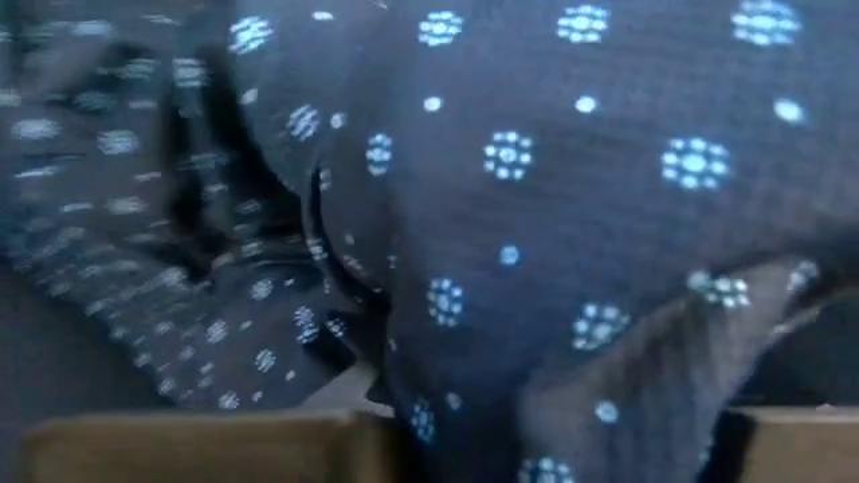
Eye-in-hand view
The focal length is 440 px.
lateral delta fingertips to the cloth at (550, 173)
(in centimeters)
right: 0.5 centimeters
